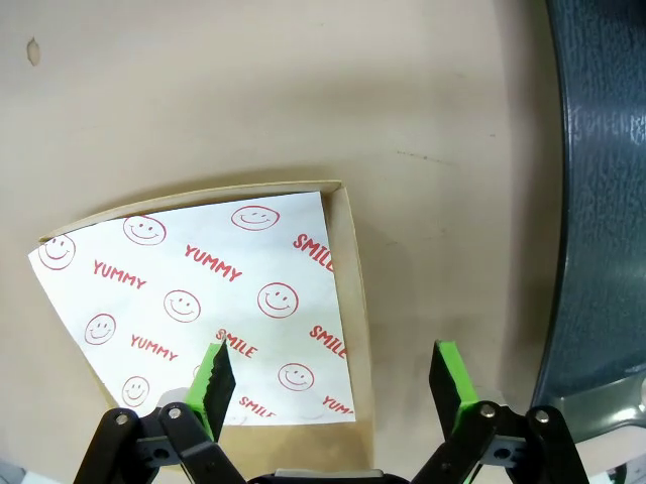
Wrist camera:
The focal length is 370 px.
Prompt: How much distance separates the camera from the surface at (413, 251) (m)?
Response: 0.148 m

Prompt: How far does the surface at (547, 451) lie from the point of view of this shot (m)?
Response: 0.067 m

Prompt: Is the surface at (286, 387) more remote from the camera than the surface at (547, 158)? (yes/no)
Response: Yes

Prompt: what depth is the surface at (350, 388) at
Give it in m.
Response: 0.174 m

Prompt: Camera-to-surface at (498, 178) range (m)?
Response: 0.135 m

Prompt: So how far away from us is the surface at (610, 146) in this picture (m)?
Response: 0.120 m

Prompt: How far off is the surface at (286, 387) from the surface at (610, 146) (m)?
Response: 0.192 m

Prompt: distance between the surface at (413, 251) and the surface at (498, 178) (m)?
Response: 0.047 m

